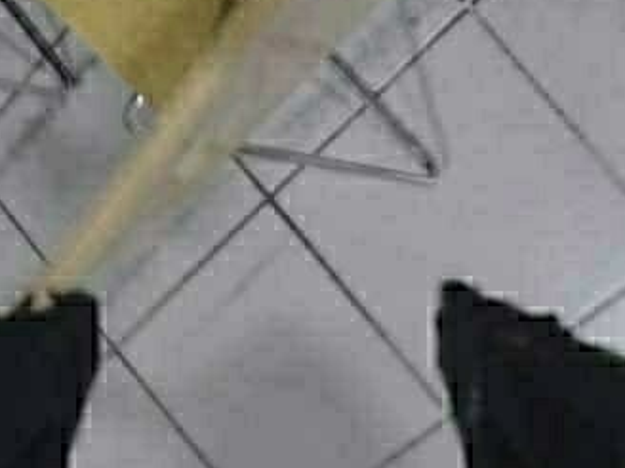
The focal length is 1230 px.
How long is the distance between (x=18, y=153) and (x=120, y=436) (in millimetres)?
335

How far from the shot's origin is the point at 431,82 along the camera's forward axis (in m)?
1.118

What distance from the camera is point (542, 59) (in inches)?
42.22

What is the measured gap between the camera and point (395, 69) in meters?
1.127

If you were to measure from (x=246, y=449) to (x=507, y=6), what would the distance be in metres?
0.550

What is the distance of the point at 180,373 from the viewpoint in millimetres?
1323

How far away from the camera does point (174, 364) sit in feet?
4.337

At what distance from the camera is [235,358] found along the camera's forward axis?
1289 millimetres

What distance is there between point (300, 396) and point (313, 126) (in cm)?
28.7

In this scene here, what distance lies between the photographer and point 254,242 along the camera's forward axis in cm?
123.9

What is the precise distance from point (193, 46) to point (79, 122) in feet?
1.766

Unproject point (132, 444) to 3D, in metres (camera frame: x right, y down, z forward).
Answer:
(-0.200, 0.235, 1.377)

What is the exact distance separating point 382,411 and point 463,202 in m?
0.240

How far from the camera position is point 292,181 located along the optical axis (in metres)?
1.208

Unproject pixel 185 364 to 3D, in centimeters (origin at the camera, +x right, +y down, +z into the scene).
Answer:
(-13.5, 13.9, 131.6)

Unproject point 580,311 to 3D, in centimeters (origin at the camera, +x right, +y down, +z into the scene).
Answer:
(24.4, 7.0, 112.4)

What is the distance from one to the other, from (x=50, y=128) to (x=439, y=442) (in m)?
0.516

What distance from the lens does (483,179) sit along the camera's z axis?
112.5 centimetres
